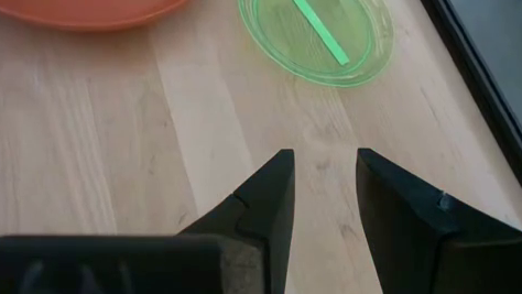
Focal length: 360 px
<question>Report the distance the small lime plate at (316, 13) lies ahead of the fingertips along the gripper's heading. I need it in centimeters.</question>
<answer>25.3 cm</answer>
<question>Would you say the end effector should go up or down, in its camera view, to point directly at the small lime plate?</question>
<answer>Up</answer>
